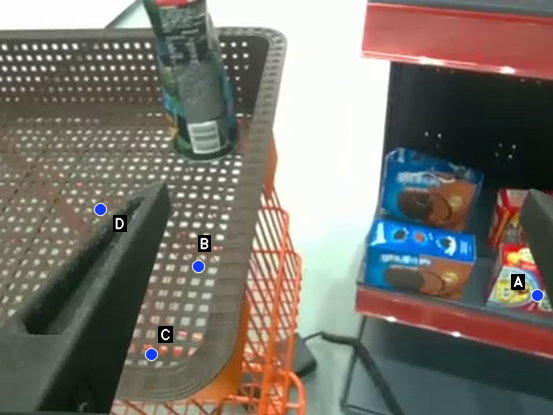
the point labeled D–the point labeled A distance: 56.4cm
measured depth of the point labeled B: 37.0cm
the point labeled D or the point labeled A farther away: the point labeled A
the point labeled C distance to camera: 32.0cm
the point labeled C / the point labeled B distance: 7.9cm
